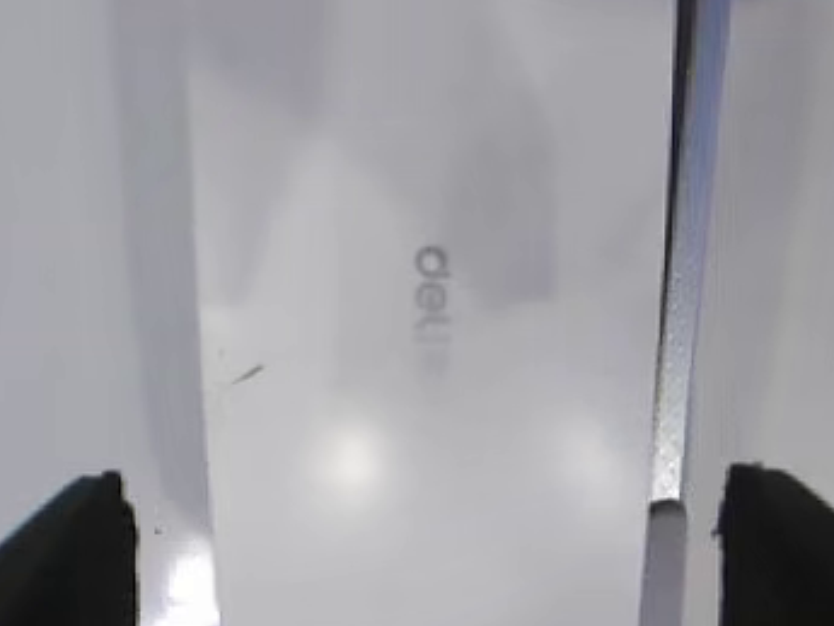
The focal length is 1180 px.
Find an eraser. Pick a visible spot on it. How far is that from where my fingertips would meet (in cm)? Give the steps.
Where the fingertips would meet: pixel (424, 545), depth ≈ 12.1 cm
Eraser: pixel (426, 242), depth ≈ 15.2 cm
Forward = object depth − fingertip depth = 15.2 − 12.1 = 3.1 cm
Right of the fingertips ≈ 0.0 cm
Down from the fingertips ≈ -3.2 cm
Distance = √(forward² + right² + down²) = √(3.1² + 0.0² + (-3.2)²) = 4.5 cm
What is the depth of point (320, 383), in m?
0.16
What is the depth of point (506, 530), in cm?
16.6
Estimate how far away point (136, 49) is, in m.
0.18
